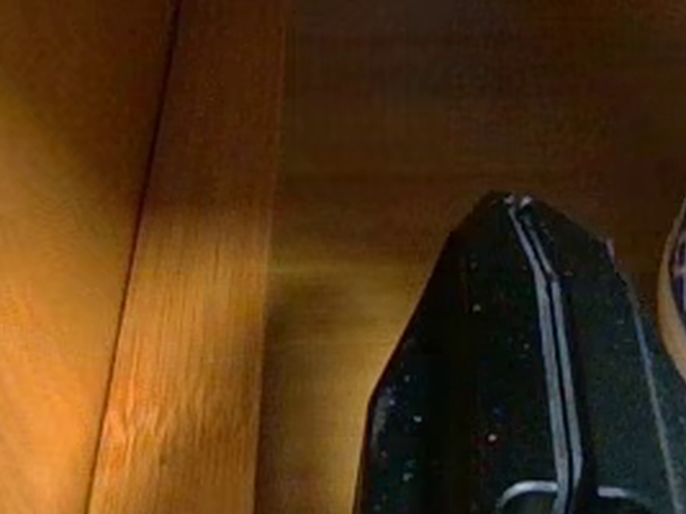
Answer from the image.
**Question:** Compared with the surface at x=158, y=379, is the surface at x=540, y=366 closer to the camera?
Options: Yes | No
**Answer:** Yes

**Question:** Looking at this photo, would you say the surface at x=522, y=276 is nearer to the camera than the surface at x=170, y=299?
Options: No | Yes
**Answer:** Yes

**Question:** please estimate depth for the surface at x=682, y=217
Options: 30.6 cm | 14.5 cm
**Answer:** 14.5 cm

**Question:** Tell me the distance from the viewpoint to the surface at x=183, y=463.
Options: 23.9 cm | 8.4 cm | 14.2 cm | 5.0 cm
**Answer:** 14.2 cm

**Question:** Estimate the distance between the camera and the surface at x=412, y=420.
Options: 3.9 cm | 5.5 cm | 7.8 cm | 2.8 cm
**Answer:** 7.8 cm

